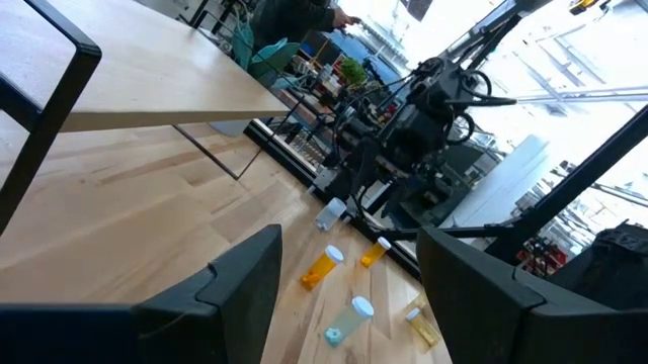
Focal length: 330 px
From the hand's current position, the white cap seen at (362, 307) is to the right.
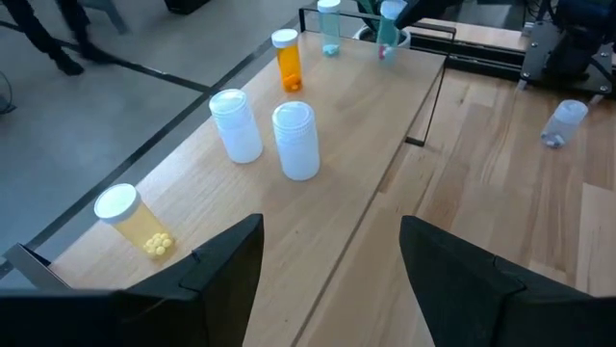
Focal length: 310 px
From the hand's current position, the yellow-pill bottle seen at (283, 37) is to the left.
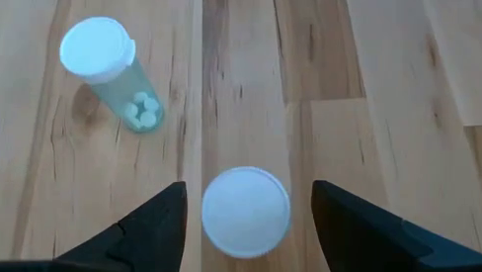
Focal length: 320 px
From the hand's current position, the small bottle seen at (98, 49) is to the left.
